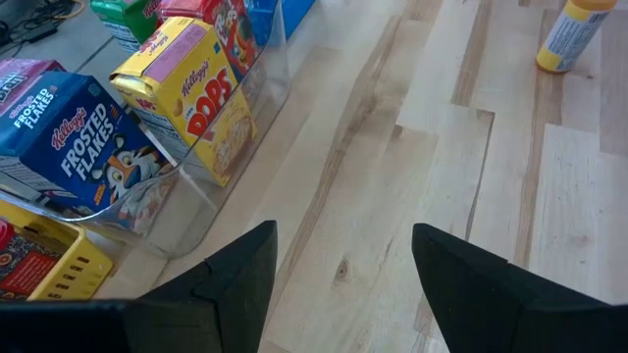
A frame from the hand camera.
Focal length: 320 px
Operator: Suppose the picture is rotated 270 degrees clockwise. Is the yellow box at pixel (175, 83) then in the bottom or top half?
a: top b: bottom
Robot: b
Operator: Where should a robot be, left or right of the blue box at pixel (77, 151), to push it away from the side edge of the picture it's nearest?
a: left b: right
Robot: a
Operator: In normalised coordinates running from -1 at the right edge to +1 at the left edge, is the yellow box at pixel (175, 83)'s horizontal coordinate positive or negative?
a: negative b: positive
Robot: b
Operator: For the blue box at pixel (77, 151) to come early in a sideways sweep across the picture, which side should the sweep start on, left or right?
a: right b: left
Robot: b
Operator: Where should a robot be, right or left of the yellow-capped bottle at pixel (581, 21), to pull it away from the side edge of the picture it's nearest?
a: right b: left
Robot: b
